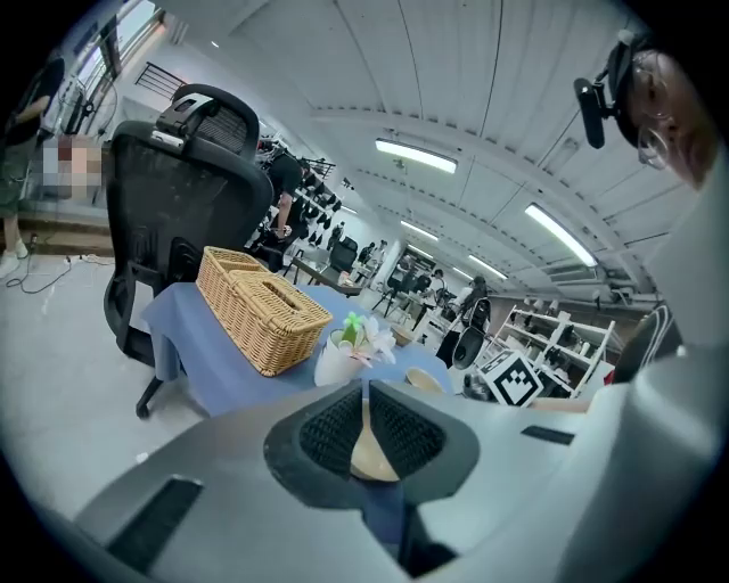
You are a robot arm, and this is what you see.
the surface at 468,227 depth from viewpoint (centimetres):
321.3
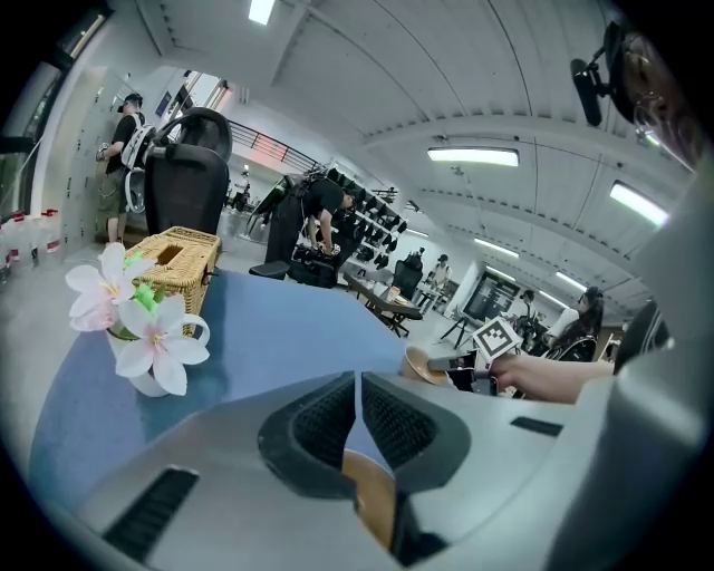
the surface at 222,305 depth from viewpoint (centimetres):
29.4
